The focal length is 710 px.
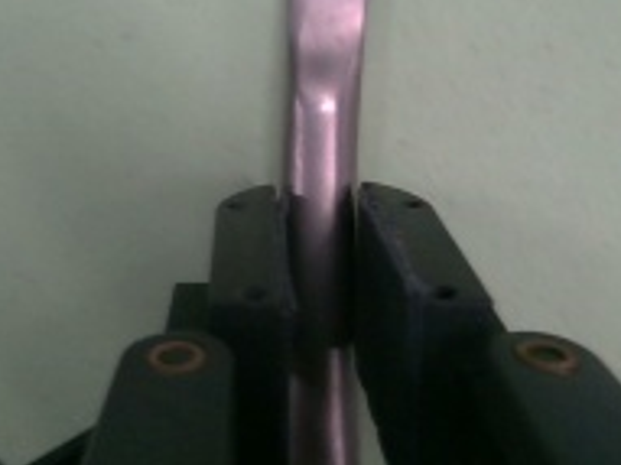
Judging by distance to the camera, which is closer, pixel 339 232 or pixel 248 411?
pixel 248 411

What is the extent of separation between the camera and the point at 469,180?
114 mm

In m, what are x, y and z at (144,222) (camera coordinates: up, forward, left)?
(0.002, 0.117, 0.028)

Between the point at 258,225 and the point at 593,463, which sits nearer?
the point at 593,463

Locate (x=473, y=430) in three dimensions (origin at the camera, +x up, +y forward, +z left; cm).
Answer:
(-2.0, 7.3, -1.6)

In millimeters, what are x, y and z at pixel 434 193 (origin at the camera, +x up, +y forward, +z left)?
(6, 114, -19)

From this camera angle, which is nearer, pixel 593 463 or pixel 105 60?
pixel 593 463

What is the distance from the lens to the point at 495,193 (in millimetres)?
114

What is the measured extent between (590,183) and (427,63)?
1.23 inches

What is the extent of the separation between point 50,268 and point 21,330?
1.2 cm

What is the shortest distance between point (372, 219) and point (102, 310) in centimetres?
5.4

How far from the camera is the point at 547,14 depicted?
4.44 inches

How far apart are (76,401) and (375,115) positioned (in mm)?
69

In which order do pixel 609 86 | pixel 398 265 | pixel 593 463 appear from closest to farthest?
1. pixel 593 463
2. pixel 398 265
3. pixel 609 86

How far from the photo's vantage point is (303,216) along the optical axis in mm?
96

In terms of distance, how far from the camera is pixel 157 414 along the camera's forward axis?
0.060 m

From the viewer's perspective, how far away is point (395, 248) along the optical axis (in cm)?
8.1

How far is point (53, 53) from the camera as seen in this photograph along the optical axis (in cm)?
11.7

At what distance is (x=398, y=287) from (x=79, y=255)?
2.47 inches

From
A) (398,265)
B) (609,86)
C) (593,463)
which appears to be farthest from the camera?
(609,86)

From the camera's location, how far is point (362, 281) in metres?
0.092

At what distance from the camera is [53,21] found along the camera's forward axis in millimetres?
117
